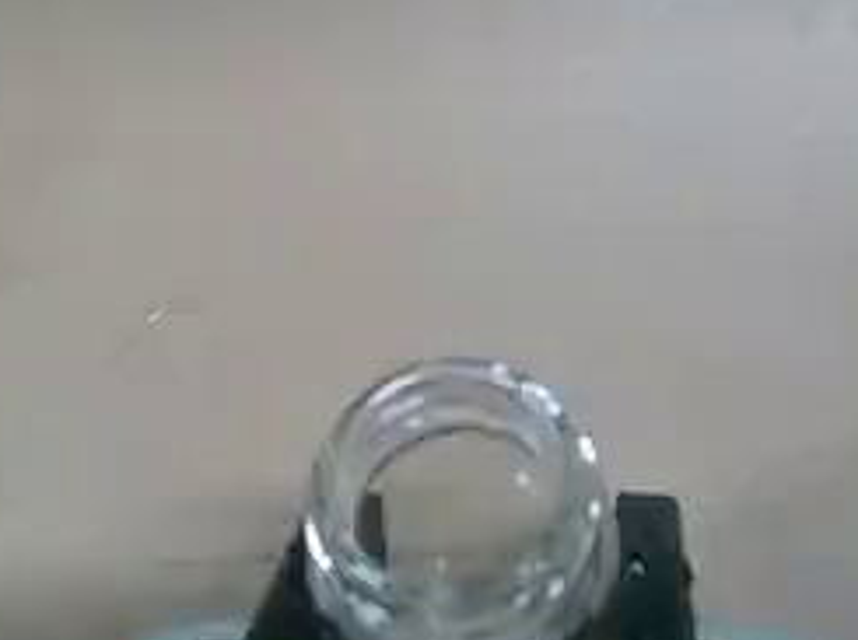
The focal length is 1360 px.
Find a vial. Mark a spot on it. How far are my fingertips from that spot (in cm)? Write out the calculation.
Where the fingertips would meet: at (498, 564), depth: about 15.6 cm
Vial: at (467, 585), depth: about 13.0 cm
Forward = object depth - fingertip depth = 13.0 - 15.6 = -2.6 cm
Right of the fingertips: about -0.2 cm
Down from the fingertips: about -0.6 cm
Total distance = sqrt(forward^2 + right^2 + down^2) = sqrt((-2.6)^2 + (-0.2)^2 + (-0.6)^2) = 2.7 cm
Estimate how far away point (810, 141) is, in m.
0.220
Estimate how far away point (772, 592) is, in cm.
17.4
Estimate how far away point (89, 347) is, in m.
0.196
